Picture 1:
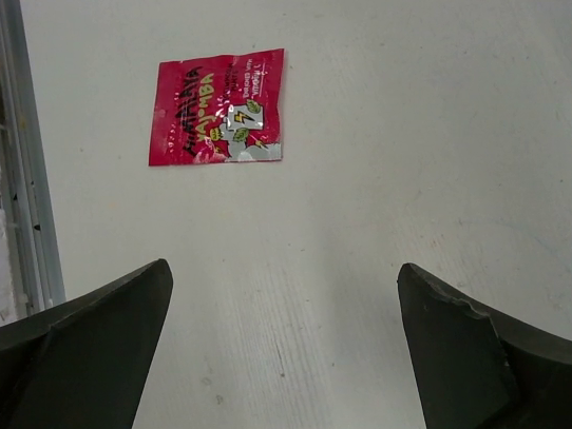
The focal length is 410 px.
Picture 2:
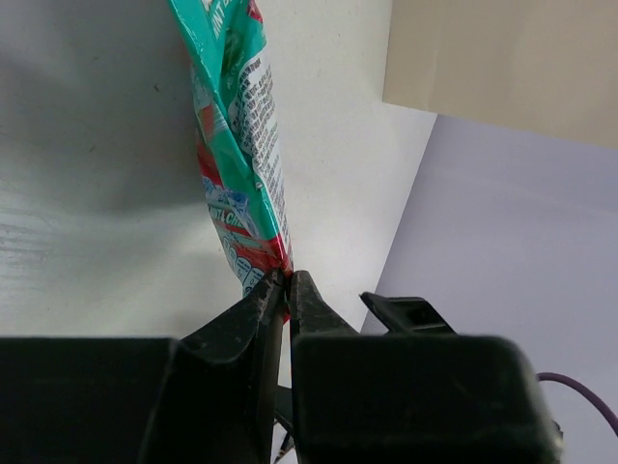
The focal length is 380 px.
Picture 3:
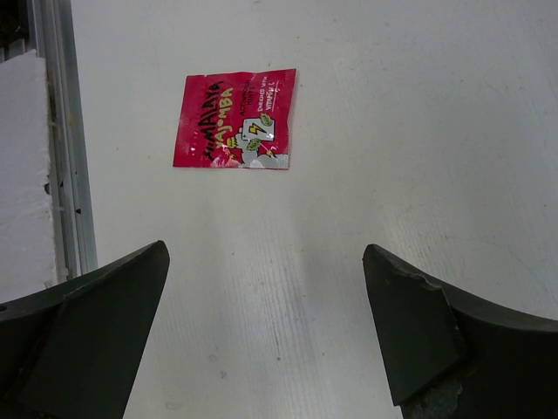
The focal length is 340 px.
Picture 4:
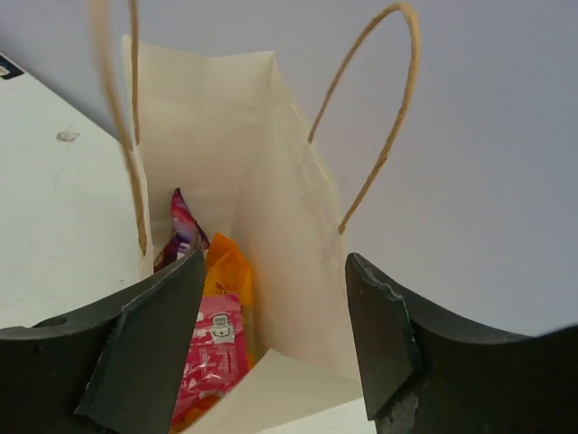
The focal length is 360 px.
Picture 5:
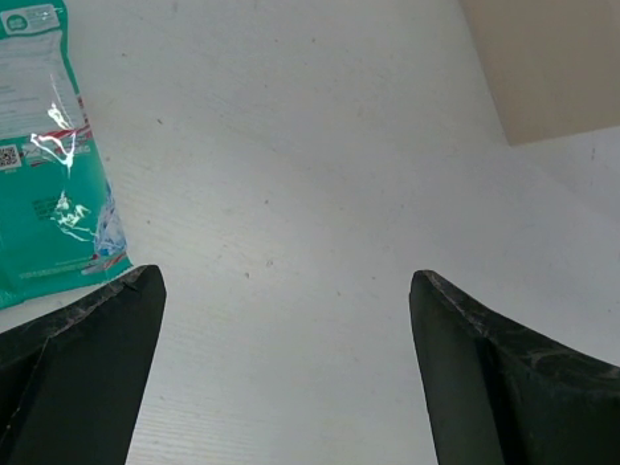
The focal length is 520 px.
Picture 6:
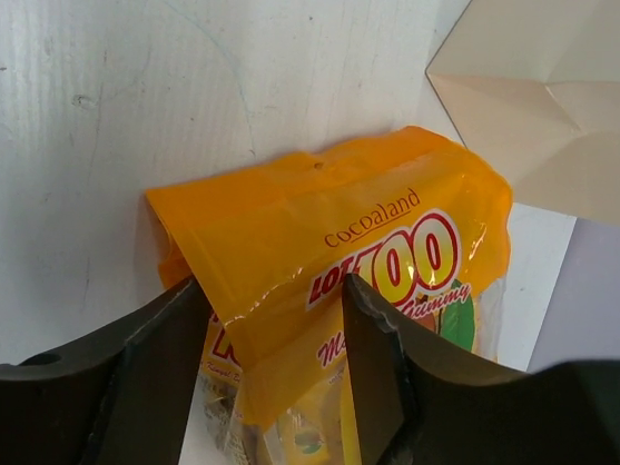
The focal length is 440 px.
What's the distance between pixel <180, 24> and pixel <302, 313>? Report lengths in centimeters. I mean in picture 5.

22.6 centimetres

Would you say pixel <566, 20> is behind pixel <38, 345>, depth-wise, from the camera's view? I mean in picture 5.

yes

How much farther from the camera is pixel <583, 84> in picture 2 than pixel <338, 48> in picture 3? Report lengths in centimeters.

7.7 centimetres

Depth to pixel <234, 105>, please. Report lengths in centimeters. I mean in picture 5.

37.5 centimetres

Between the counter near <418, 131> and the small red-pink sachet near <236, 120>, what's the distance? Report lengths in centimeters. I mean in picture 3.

14.9 centimetres

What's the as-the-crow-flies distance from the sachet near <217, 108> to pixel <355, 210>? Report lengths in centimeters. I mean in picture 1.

13.1 centimetres

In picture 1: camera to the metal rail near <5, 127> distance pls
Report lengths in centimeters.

37.7 centimetres

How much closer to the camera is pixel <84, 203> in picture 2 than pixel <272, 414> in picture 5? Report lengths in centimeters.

21.4 centimetres

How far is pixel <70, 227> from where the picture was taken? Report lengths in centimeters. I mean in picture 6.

13.6 centimetres

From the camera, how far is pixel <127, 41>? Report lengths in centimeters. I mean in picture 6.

13.1 centimetres

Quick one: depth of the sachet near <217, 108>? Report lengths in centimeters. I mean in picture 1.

31.9 centimetres

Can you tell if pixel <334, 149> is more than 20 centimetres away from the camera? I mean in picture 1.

yes

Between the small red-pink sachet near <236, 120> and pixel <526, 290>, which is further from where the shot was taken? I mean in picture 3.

the small red-pink sachet near <236, 120>

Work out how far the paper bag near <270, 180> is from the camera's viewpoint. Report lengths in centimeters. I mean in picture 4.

31.6 centimetres

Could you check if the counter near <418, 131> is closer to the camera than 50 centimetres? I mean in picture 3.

yes

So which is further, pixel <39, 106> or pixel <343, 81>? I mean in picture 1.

pixel <39, 106>

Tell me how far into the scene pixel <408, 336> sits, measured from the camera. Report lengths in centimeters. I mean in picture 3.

10.1 centimetres

